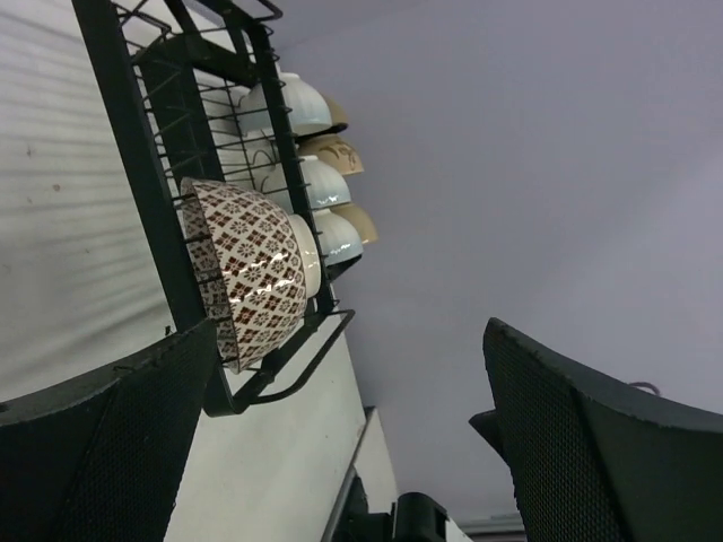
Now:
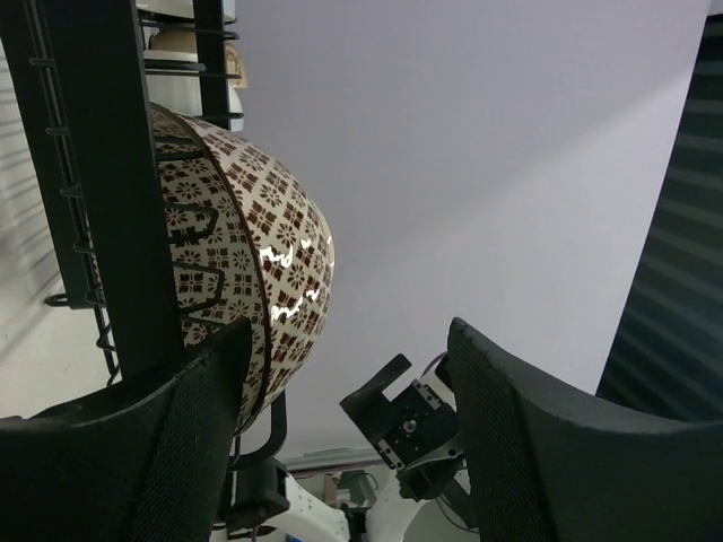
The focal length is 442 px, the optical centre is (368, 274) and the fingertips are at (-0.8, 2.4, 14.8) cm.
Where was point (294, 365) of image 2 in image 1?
[262, 329]
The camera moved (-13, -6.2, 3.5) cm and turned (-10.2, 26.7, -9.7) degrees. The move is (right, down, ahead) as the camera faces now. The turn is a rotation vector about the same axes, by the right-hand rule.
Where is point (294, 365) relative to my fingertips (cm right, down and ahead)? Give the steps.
Same point in image 1: (262, 329)
Lens distortion: small
With the camera's turn undone = (262, 329) rotated by (10.2, -26.7, 9.7) degrees = (-7, 208)
Shift in x = -7 - 294 = -301 px
Pixels from centre = -7 - 368 = -375 px
Depth = (focal length · move right - pixels from centre · move ahead) / shift = (442 · (-13) - (-375) · 3.5) / (-301) = (-5746 - (-1312.5)) / (-301) = -4433.5 / (-301) = 14.7 cm
Right of the camera = (x - centre x) · depth / focal length = (294 - 368) · 14.7 / 442 = -2.5 cm
Down from the camera = (y - centre y) · depth / focal length = (365 - 274) · 14.7 / 442 = 3.0 cm
From the fingertips = (right, down, depth) - fingertips = (-2.5, 3.0, 14.7) - (-0.8, 2.4, 14.8) = (-1.7, 0.6, -0.1) cm
If I closed now, would that point be between the fingertips? yes
